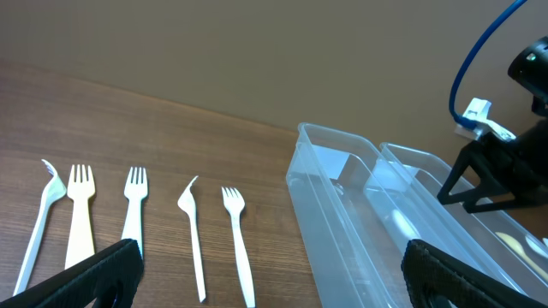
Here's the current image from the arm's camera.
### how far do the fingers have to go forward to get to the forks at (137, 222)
16.6 centimetres

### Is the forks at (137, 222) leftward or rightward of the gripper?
Left

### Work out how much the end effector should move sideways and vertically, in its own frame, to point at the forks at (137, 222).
14.8 centimetres to the left / 12.7 centimetres down

